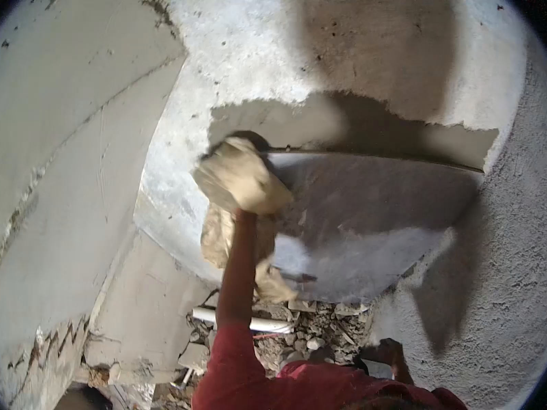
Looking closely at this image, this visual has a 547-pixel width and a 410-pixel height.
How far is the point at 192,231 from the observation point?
80.3 centimetres

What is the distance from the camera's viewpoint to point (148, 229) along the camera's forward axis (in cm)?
92.4

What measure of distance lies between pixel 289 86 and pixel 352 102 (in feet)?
0.332

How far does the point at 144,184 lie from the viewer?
593 millimetres

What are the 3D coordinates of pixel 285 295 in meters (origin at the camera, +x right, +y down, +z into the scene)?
(0.054, 0.399, 0.873)

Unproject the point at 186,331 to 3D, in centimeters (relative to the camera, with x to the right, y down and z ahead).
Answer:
(-68.8, 101.2, 135.3)

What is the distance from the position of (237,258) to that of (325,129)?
11.32 inches

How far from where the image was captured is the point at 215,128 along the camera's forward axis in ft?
1.254

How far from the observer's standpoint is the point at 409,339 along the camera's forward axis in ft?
1.813

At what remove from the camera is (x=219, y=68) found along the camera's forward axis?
27.8 cm

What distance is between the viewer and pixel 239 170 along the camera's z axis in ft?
1.083

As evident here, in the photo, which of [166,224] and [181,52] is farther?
[166,224]

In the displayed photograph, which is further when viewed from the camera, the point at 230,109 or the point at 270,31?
the point at 230,109

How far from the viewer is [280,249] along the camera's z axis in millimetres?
726

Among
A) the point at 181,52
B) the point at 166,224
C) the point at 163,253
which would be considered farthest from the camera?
the point at 163,253

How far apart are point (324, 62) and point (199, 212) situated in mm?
575

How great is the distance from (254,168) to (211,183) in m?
0.091

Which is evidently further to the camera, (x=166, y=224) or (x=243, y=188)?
(x=166, y=224)

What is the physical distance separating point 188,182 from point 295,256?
46.7 cm

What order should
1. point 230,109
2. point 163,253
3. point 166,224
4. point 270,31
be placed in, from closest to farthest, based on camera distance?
point 270,31 < point 230,109 < point 166,224 < point 163,253

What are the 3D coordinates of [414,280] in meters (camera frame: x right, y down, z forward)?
(0.580, 0.299, 0.673)

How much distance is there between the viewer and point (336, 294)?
1448mm

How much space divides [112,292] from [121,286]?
63mm
